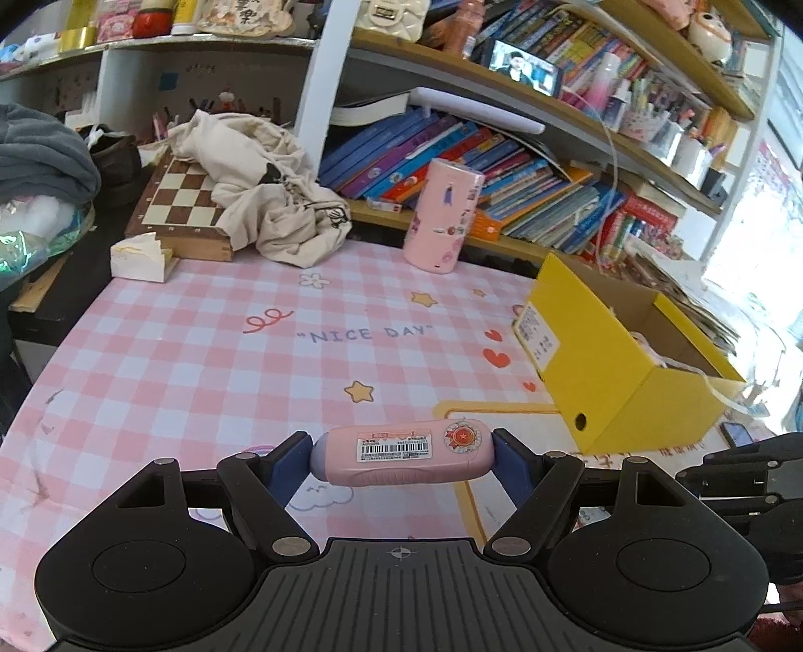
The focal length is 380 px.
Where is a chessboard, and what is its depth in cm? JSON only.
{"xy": [176, 201], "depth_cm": 39.2}
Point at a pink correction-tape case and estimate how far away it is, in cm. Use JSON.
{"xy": [402, 453], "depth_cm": 13.0}
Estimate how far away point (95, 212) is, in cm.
35.0
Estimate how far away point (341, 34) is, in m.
0.38
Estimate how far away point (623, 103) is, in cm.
50.2
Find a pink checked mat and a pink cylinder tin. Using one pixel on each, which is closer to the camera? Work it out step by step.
Pink checked mat: pixel (201, 351), depth ≈ 30.5 cm
Pink cylinder tin: pixel (444, 216), depth ≈ 51.3 cm
Compare the depths: 30.5 < 51.3
Closer: pink checked mat
